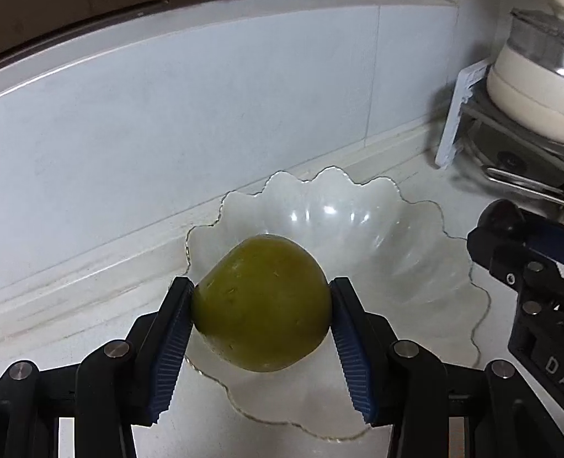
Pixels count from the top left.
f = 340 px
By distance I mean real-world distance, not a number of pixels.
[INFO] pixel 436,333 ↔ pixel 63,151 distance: 366 mm
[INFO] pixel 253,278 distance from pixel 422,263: 288 mm
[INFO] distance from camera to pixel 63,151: 233 mm
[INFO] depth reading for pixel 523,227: 140 mm
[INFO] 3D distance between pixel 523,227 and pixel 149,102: 278 mm
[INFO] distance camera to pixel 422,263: 338 mm
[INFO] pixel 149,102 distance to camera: 251 mm
